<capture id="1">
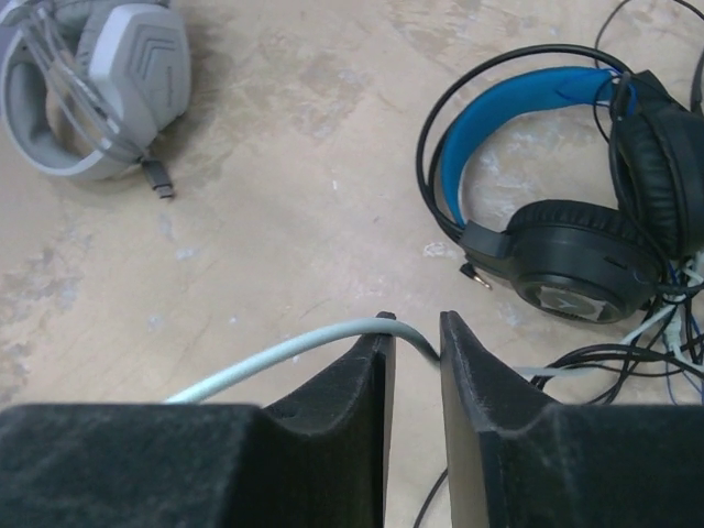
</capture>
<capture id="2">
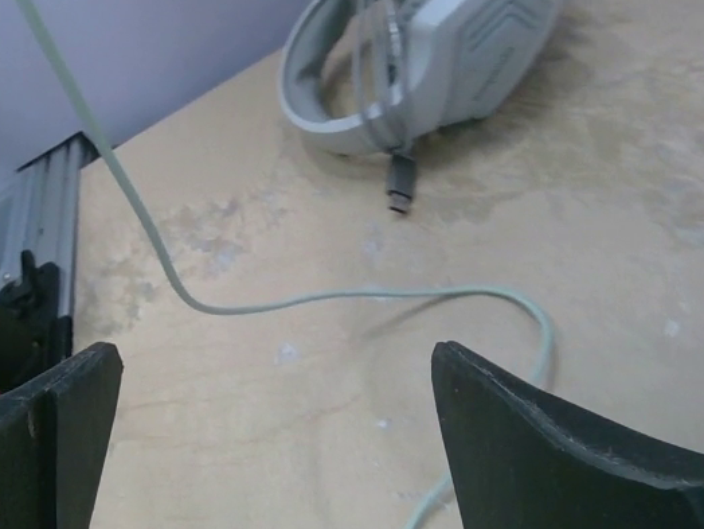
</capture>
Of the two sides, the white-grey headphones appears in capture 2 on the right.
